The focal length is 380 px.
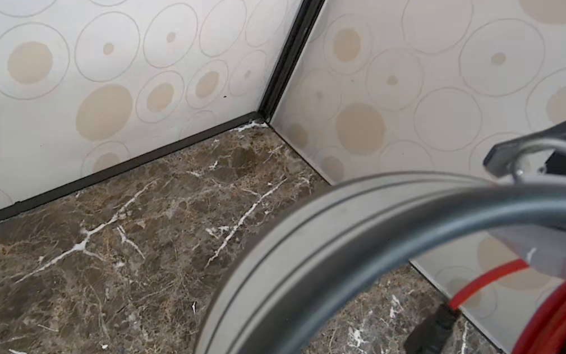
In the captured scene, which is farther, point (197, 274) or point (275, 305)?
point (197, 274)

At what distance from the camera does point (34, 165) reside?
529mm

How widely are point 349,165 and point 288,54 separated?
26.0cm

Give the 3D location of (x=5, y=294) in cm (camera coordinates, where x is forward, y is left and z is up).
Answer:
(43.0, 36.9, -14.7)

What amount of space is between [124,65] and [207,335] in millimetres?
559

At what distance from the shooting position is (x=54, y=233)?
1.674ft

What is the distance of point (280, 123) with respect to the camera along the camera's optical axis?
0.953 meters

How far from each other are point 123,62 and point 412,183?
561 mm

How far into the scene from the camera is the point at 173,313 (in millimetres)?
515

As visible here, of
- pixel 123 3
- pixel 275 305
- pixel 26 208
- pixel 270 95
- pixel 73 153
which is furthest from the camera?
pixel 270 95

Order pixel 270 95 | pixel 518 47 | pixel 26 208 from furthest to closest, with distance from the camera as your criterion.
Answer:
pixel 270 95 > pixel 518 47 > pixel 26 208

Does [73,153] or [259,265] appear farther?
[73,153]

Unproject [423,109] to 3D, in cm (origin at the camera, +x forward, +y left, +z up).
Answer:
(74.7, -23.6, 10.9)

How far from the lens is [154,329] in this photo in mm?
488

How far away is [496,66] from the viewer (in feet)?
2.175

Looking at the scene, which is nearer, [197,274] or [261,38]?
[197,274]

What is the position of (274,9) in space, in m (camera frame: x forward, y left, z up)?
(0.735, 0.023, 0.292)

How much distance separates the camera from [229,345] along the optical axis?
0.068m

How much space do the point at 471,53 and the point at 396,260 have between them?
68.9 centimetres

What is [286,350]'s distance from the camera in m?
0.063

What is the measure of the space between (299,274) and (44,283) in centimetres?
53.0

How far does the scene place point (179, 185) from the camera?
667mm

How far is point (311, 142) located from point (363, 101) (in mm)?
157
